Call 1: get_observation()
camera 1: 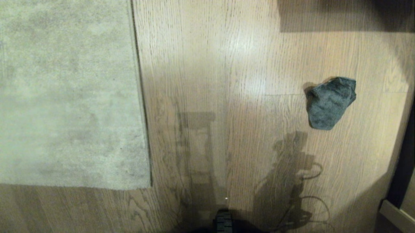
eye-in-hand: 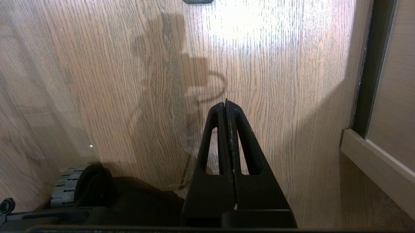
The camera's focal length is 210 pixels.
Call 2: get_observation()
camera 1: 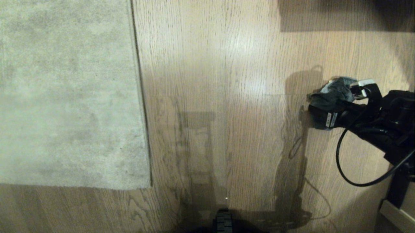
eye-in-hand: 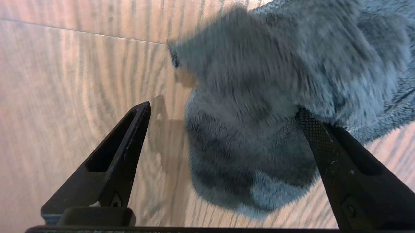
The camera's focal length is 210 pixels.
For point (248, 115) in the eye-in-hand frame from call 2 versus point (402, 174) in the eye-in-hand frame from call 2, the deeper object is point (402, 174) in the eye-in-hand frame from call 2.
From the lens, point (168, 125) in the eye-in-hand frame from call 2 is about 16.1 centimeters away.
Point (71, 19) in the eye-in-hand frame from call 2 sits 13.8 centimeters from the camera.
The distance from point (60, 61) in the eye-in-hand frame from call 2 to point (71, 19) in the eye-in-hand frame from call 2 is 3.3 centimeters.
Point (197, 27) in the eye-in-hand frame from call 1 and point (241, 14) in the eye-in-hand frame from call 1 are 9.0 centimeters apart.
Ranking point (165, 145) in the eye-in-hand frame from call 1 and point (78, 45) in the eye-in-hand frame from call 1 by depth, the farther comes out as point (165, 145) in the eye-in-hand frame from call 1.
